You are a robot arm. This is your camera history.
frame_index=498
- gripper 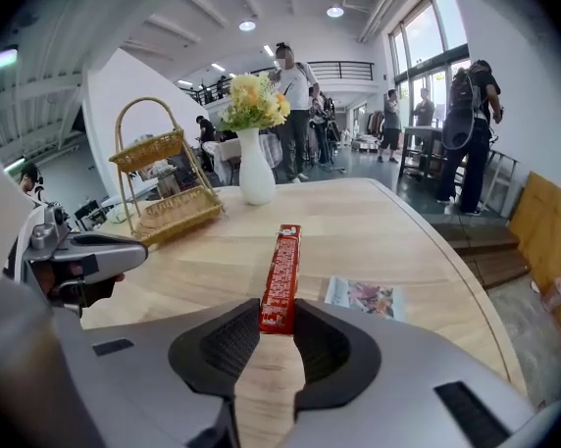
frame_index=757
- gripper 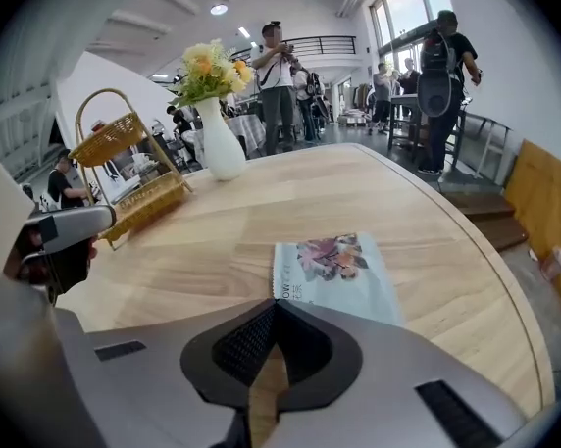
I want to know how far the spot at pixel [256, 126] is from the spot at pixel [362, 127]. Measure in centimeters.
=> Close to 357 centimetres.
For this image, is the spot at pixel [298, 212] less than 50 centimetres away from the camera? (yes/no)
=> yes
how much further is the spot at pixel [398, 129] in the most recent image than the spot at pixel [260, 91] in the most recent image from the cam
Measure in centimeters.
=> The spot at pixel [398, 129] in the most recent image is 47 centimetres farther back.
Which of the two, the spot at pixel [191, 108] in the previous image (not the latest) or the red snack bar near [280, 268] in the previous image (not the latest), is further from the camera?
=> The spot at pixel [191, 108] in the previous image (not the latest) is the farther one.
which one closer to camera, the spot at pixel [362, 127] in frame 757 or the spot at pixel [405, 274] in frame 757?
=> Going with the spot at pixel [405, 274] in frame 757.
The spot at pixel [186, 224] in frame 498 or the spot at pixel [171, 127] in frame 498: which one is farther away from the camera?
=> Farther: the spot at pixel [171, 127] in frame 498
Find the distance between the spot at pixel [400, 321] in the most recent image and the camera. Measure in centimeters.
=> Looks like 8 centimetres.
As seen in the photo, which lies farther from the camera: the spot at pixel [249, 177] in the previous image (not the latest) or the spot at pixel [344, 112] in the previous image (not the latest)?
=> The spot at pixel [344, 112] in the previous image (not the latest) is further away.
